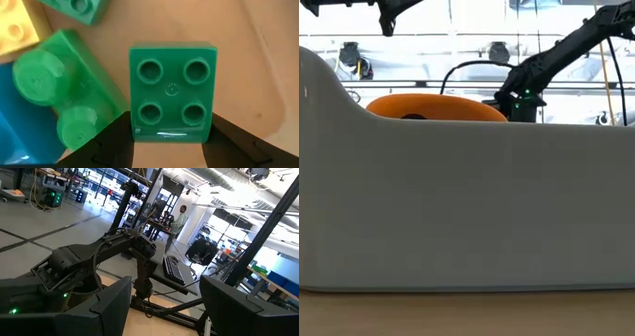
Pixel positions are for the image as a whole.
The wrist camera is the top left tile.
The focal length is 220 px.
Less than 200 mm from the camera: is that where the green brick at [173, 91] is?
yes
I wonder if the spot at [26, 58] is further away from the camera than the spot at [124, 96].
no
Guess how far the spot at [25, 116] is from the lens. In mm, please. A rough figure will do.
112 mm
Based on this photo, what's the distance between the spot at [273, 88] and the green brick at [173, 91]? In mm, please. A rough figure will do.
83 mm
